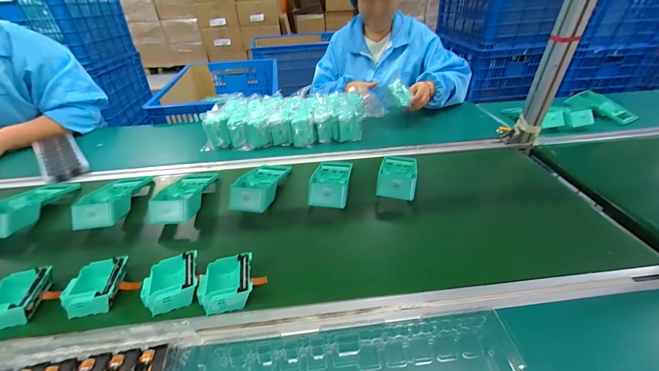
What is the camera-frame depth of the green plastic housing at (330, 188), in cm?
64.4
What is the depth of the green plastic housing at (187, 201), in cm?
62.0
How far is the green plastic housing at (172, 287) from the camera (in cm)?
43.9
